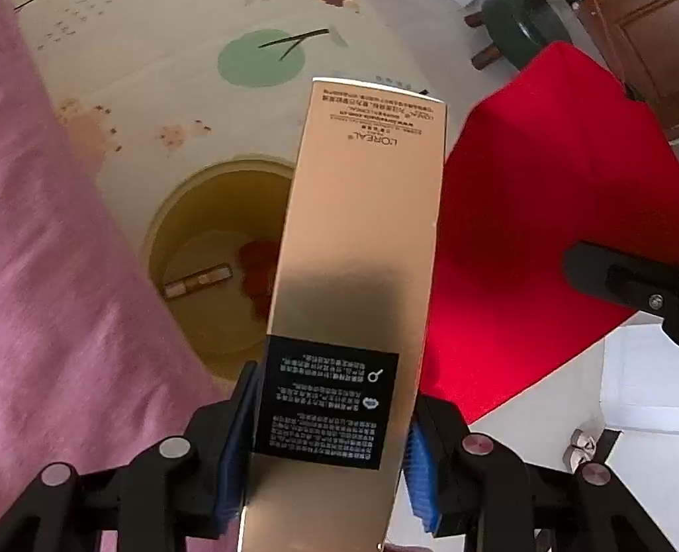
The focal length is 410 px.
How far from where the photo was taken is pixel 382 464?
8.5 cm

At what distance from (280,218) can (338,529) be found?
56.1 centimetres

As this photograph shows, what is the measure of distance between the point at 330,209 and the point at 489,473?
64mm

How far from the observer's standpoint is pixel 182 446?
0.245 ft

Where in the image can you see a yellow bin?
[190,219]

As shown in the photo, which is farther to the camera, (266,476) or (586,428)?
(586,428)

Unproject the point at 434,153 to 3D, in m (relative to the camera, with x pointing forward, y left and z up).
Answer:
(0.092, -0.023, 0.029)

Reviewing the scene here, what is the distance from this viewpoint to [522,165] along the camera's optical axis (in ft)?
0.418

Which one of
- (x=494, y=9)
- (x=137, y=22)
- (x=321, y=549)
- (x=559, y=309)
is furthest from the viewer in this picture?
(x=494, y=9)

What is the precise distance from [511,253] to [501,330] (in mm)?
35

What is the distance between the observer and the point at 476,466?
0.234 ft

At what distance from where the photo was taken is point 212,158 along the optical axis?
2.345 feet

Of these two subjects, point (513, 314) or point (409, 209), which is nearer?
point (409, 209)

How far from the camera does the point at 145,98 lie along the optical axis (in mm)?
663

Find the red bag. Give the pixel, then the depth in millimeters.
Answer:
[542,224], 133 millimeters

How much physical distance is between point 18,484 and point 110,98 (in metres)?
0.717

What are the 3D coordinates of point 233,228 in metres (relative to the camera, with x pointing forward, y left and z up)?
(0.688, 0.183, 0.083)

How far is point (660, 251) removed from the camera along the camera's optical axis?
0.349 ft

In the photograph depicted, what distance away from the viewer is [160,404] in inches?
7.27
